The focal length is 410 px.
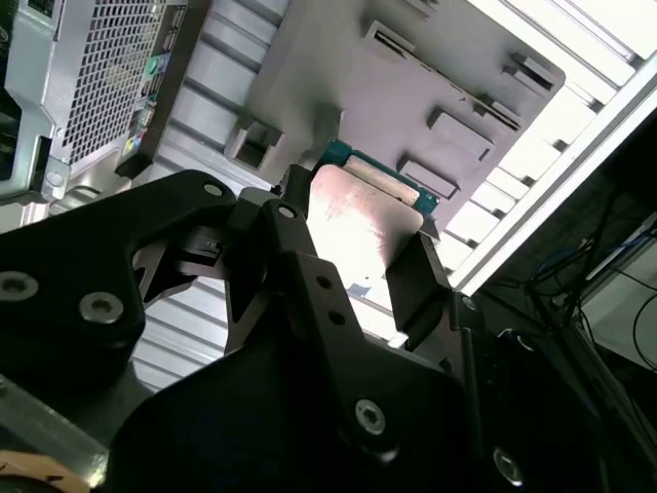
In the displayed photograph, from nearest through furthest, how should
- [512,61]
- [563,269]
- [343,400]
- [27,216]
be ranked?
[343,400] < [27,216] < [512,61] < [563,269]

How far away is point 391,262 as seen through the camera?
0.521ft

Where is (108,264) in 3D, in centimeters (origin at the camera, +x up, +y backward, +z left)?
(-0.4, -7.3, 4.0)

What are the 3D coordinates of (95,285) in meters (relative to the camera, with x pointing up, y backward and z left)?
(-0.007, -0.068, 0.039)

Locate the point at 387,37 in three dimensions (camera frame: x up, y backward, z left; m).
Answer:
(0.149, -0.293, -0.044)

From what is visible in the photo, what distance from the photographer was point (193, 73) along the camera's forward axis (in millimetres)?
339

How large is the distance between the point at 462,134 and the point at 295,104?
14.2 centimetres

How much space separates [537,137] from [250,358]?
361 millimetres

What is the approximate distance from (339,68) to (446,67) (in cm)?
8.5

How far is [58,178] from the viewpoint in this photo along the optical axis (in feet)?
0.735

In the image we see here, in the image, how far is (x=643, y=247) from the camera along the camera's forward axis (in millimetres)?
1177

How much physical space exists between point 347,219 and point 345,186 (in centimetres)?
1.3

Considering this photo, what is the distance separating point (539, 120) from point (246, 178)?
26.5 centimetres

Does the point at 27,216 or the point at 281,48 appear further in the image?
the point at 281,48

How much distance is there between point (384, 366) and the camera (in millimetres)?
83

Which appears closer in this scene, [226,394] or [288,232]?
[226,394]

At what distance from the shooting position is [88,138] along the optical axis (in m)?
0.253

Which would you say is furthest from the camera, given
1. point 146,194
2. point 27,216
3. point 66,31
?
point 27,216

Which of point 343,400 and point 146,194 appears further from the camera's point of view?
point 146,194

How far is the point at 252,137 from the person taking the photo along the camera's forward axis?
1.138 ft

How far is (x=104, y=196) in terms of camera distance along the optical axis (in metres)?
0.299

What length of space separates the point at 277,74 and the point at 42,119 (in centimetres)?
18.0

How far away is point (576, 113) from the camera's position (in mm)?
341
